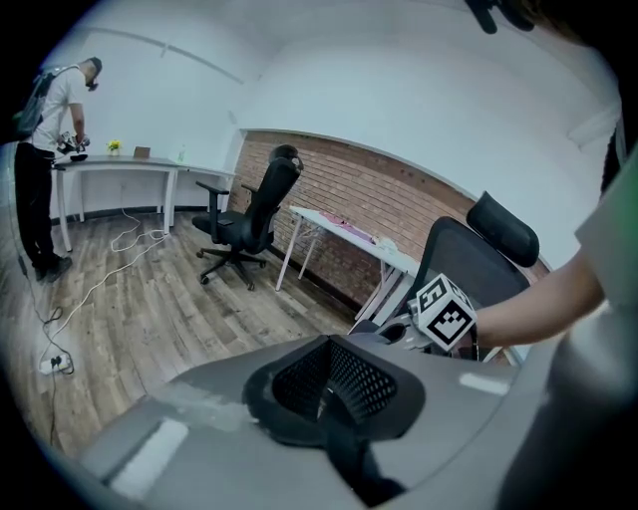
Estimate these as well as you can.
Along the viewing direction, how far away is the point at column 394, row 303?
Answer: Roughly 29.8 inches.
From this vantage point, how far off is the point at column 413, row 185?
Answer: 40.5 inches, roughly.
Range to the point at column 380, row 183?
Answer: Roughly 44.8 inches from the viewpoint.
Identify whichever of the point at column 229, row 170 and the point at column 379, row 159 lies farther from the camera.
Answer: The farther one is the point at column 229, row 170.
Along the optical axis, what's the offset from the point at column 349, row 232 to the point at column 306, row 292?
Answer: Around 20.9 inches deeper.
